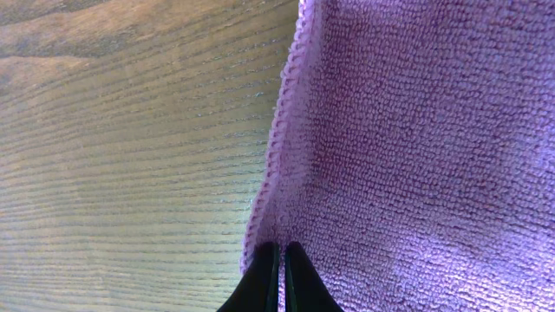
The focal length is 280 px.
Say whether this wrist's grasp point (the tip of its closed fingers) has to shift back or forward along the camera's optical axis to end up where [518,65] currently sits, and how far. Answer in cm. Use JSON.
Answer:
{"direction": "back", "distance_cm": 2.1}

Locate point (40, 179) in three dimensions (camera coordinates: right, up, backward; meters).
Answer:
(-0.128, -0.012, -0.149)

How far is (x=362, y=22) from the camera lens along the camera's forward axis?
83mm

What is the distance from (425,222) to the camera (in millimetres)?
89

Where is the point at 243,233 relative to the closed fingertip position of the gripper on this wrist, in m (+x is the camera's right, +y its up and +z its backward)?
(-0.014, 0.003, -0.018)

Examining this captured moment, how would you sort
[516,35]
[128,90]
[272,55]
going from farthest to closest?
[128,90]
[272,55]
[516,35]

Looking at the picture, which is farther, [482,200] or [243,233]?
[243,233]

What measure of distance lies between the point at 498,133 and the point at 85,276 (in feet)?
0.653

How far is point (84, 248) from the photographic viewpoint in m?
0.149

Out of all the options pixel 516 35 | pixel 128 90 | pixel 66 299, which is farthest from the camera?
pixel 66 299

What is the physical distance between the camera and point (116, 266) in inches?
5.64

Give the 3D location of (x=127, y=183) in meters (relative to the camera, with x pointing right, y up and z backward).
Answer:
(-0.070, -0.012, -0.129)

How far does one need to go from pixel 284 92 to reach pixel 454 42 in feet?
0.165

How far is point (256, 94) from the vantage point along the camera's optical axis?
0.099 meters

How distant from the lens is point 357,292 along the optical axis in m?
0.101

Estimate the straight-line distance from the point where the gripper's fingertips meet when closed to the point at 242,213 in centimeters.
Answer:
2.4

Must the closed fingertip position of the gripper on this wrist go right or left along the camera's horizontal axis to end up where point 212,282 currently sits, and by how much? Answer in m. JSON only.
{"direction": "left", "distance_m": 0.029}

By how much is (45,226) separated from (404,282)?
7.27 inches

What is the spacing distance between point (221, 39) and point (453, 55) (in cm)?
7.3

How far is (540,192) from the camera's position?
0.078m

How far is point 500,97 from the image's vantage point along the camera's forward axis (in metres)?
0.076

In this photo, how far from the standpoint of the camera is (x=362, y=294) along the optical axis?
0.101 m

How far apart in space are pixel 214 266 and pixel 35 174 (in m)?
0.113

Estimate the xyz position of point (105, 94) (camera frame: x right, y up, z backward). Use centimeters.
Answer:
(-7.6, 2.7, -12.2)

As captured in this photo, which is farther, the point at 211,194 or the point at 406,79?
the point at 211,194

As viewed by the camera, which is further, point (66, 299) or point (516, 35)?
point (66, 299)

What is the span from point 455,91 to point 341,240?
2.32 inches
